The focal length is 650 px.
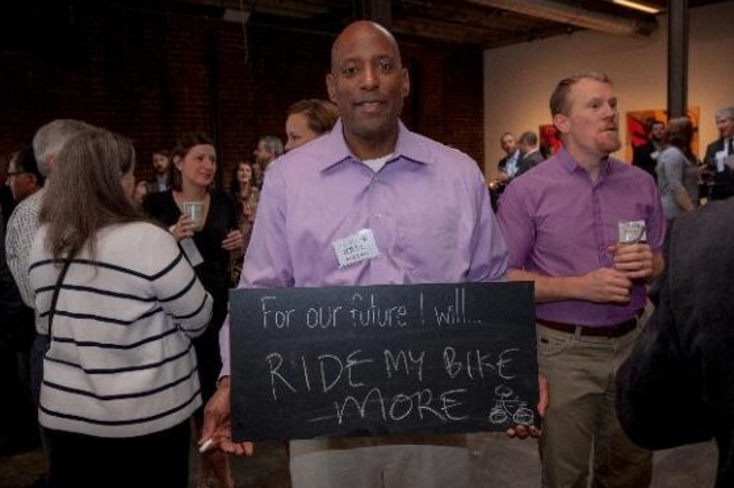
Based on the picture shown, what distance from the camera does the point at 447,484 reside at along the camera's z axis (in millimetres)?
1623

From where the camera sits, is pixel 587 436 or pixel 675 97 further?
pixel 675 97

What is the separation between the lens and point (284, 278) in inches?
65.6

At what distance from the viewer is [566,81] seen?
2.30 m

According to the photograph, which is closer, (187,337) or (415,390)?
(415,390)

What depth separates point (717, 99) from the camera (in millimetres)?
9605

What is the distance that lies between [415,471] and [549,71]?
36.1 feet

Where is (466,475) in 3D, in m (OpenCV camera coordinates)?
(0.25, 0.59, 1.64)

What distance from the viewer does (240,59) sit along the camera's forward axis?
30.5ft

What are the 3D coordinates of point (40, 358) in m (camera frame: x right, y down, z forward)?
(-1.14, 0.40, 2.29)

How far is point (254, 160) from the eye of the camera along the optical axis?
366 inches

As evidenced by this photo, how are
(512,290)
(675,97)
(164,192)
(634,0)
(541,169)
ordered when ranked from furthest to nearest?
(634,0)
(675,97)
(164,192)
(541,169)
(512,290)

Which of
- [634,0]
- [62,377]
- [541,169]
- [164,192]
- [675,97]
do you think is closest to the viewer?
[62,377]

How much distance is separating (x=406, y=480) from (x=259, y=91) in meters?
8.51

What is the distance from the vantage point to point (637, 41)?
10.4 m

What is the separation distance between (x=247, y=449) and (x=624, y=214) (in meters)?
1.47

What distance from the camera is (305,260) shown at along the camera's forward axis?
1.64m

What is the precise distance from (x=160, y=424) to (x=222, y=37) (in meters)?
8.14

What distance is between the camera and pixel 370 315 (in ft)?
4.57

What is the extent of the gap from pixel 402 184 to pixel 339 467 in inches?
28.6

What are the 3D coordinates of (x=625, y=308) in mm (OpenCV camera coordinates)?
(863, 217, 2160)

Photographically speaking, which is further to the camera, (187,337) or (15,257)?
(15,257)

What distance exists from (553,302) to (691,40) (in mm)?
9455
